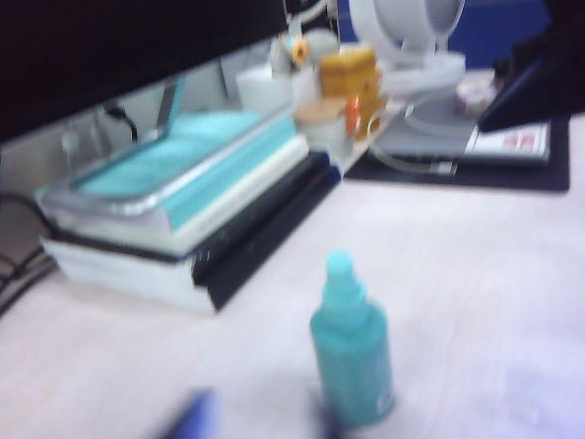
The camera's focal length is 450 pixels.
less depth (the sprayer at (353,345) vs the spot at pixel (247,426)) = The sprayer at (353,345).
less depth (the spot at pixel (32,290) vs the spot at pixel (247,20)) = The spot at pixel (32,290).
less depth (the spot at pixel (503,36) vs the spot at pixel (286,148)) = The spot at pixel (286,148).
the spot at pixel (443,417) distance from viewpoint = 27.6cm.
the spot at pixel (535,83) depth from viewpoint = 28.1cm.
the sprayer at (353,345) distance from the spot at pixel (443,417) = 8.4cm.
